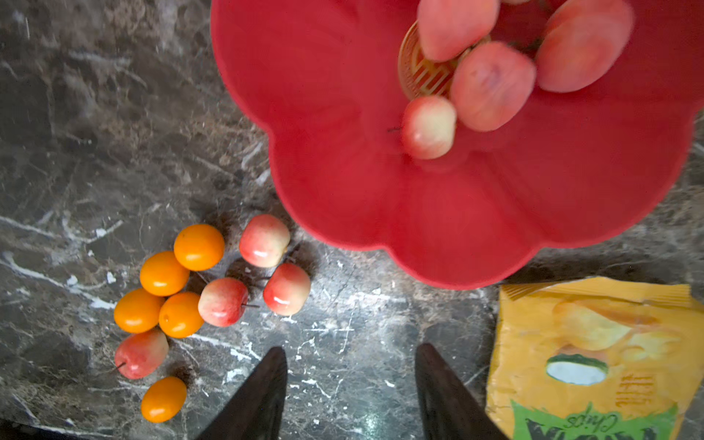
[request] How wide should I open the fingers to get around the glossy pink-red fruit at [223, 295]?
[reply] 1.3 inches
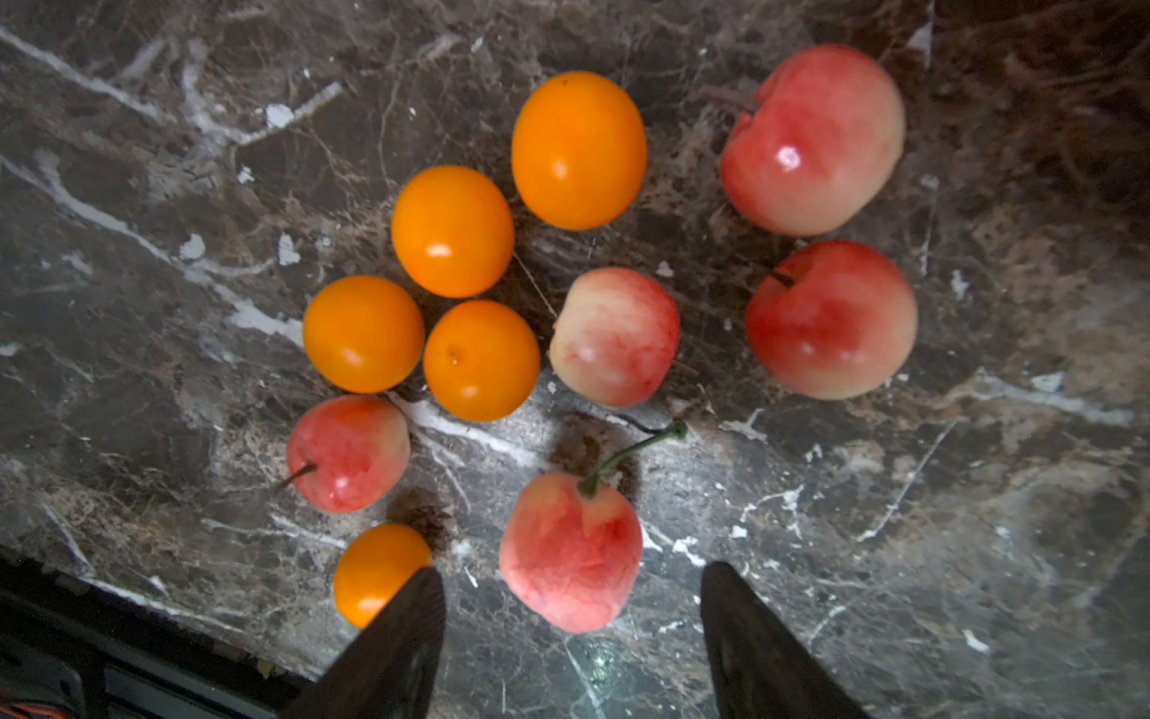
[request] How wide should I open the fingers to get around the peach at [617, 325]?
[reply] 1.2 inches
